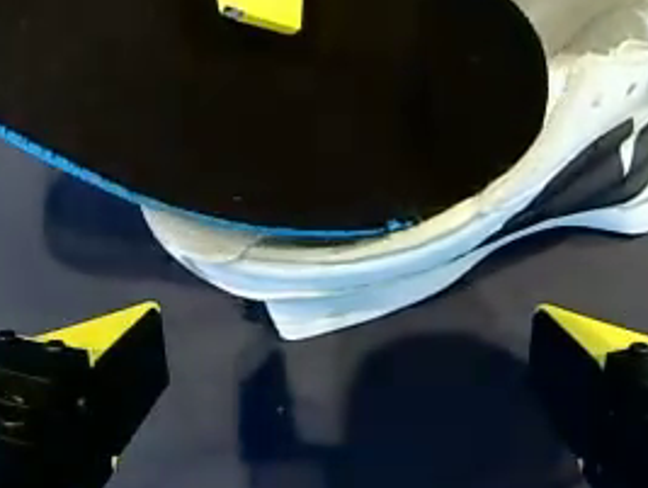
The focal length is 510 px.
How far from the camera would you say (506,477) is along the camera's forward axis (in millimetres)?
187

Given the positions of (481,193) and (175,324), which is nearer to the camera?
(481,193)

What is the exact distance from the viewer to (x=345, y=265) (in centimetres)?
13.0

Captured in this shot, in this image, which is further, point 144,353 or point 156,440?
point 156,440

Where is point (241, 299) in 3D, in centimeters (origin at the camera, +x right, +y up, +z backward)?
(-3.6, -2.5, -22.1)

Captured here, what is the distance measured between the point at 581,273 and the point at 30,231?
27.3 cm

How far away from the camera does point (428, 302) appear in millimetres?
206

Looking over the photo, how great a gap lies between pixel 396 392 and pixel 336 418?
0.089 feet

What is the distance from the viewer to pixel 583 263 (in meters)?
0.196

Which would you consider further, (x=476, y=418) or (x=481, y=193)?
(x=476, y=418)

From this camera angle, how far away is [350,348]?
0.209m

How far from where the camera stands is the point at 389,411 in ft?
0.661

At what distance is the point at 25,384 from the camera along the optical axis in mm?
71

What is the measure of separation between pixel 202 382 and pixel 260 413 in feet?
0.096

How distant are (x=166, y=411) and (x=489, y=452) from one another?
13.9 centimetres

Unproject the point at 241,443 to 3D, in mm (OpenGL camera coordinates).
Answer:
(-36, -88, -210)

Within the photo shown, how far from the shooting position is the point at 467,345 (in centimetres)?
20.0
